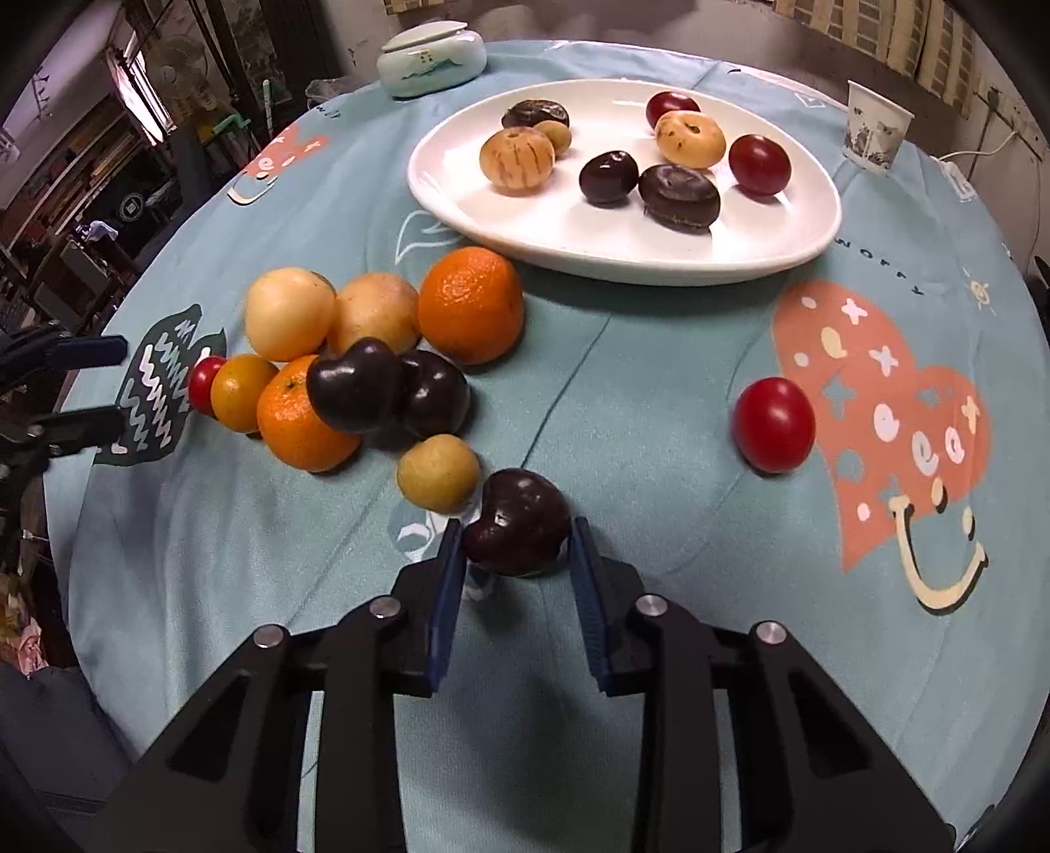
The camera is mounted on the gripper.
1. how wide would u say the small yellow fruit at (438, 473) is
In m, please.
Approximately 0.026 meters.
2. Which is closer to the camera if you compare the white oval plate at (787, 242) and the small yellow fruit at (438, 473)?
The small yellow fruit.
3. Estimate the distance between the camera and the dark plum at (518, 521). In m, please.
Approximately 0.113 meters.
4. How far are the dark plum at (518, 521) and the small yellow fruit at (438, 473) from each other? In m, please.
Approximately 0.030 meters.
